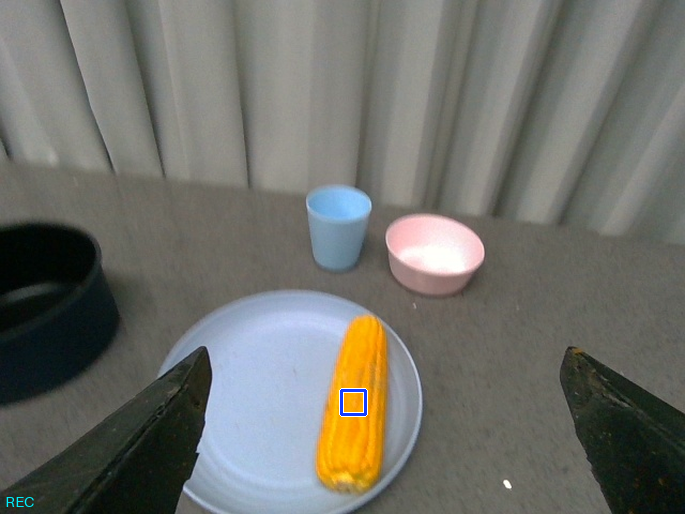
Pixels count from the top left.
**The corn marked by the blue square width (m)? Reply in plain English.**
Roughly 0.048 meters.

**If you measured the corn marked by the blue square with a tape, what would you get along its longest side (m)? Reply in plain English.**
I make the corn marked by the blue square about 0.154 meters.

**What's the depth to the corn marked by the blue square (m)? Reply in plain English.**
0.330 meters from the camera.

